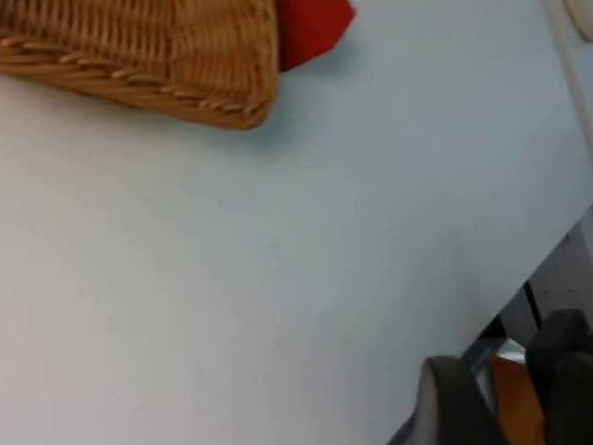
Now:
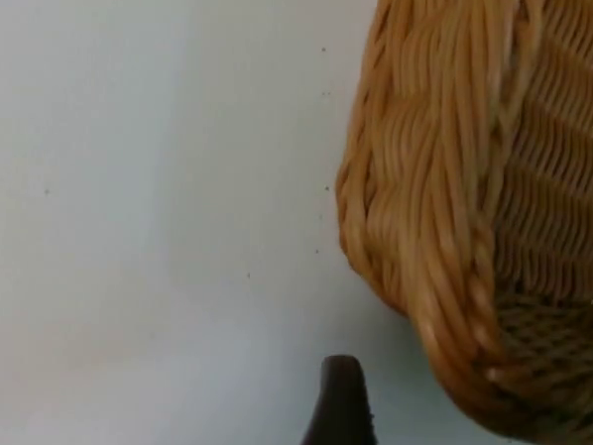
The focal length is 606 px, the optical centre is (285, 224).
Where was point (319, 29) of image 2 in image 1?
out of view
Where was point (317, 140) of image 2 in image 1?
out of view
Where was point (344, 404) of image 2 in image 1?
on the gripper
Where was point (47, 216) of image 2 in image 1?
out of view
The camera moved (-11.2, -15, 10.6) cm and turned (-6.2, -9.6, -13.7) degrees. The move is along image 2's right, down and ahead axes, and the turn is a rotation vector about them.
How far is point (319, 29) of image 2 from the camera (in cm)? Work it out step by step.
Same point in image 1: out of view, so can't triangulate
Depth ≈ 15.9 cm
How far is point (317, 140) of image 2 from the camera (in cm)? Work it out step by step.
Same point in image 1: out of view, so can't triangulate
Depth ≈ 16.1 cm
